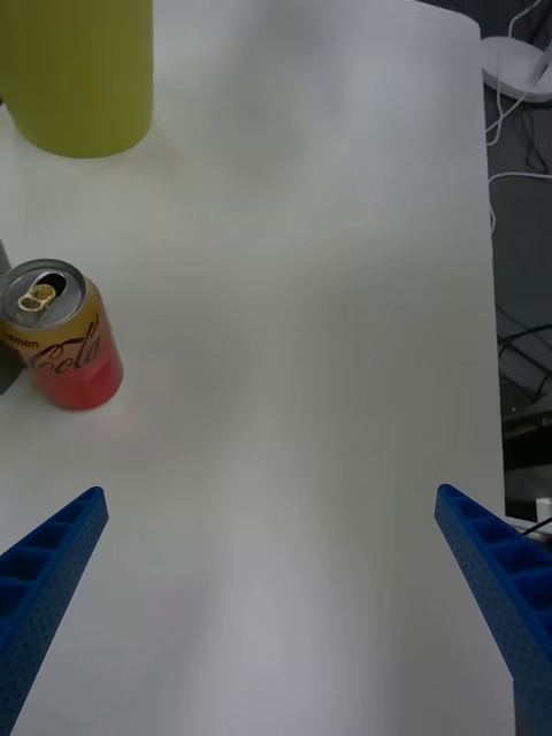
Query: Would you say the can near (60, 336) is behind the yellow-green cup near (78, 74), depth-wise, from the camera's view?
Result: no
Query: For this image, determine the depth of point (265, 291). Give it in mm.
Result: about 456 mm
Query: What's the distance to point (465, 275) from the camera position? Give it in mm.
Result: about 512 mm
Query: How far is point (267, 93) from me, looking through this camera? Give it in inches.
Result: about 24.0 in
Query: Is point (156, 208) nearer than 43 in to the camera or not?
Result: yes
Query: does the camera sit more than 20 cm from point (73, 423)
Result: yes
